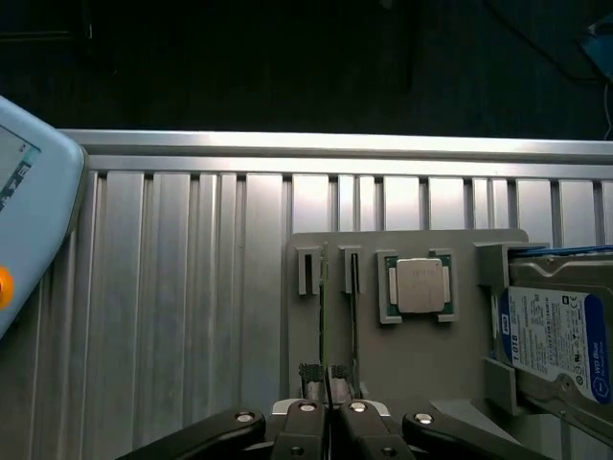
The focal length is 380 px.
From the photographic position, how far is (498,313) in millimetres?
301

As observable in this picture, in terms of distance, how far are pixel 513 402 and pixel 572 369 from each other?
69 mm

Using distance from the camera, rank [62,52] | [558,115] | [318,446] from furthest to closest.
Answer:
[558,115]
[62,52]
[318,446]

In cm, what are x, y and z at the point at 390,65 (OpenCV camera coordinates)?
(28.4, -56.7, 126.1)

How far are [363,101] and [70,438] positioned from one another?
117.9 centimetres

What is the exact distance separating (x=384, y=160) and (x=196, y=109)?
40.17 inches

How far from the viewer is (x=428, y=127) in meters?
1.242

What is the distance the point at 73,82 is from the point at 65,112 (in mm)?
101

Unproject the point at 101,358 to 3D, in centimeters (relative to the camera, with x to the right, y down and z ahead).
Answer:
(-16.8, 10.2, 30.6)

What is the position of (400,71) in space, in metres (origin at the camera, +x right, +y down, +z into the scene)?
(0.319, -0.548, 1.261)

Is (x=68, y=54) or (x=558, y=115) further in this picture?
(x=558, y=115)

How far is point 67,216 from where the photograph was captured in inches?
11.17

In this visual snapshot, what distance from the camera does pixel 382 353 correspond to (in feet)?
1.018

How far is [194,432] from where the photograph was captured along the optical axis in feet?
0.300

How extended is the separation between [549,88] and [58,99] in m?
1.631

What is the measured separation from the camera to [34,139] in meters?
0.281

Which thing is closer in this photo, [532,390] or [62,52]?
[532,390]

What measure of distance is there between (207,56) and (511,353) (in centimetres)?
125.4

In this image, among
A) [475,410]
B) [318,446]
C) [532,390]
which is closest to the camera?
[318,446]

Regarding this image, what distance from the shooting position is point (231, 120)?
1.205 meters

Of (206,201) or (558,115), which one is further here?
(558,115)

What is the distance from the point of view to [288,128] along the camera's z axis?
121.3 cm

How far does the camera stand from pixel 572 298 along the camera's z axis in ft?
0.731
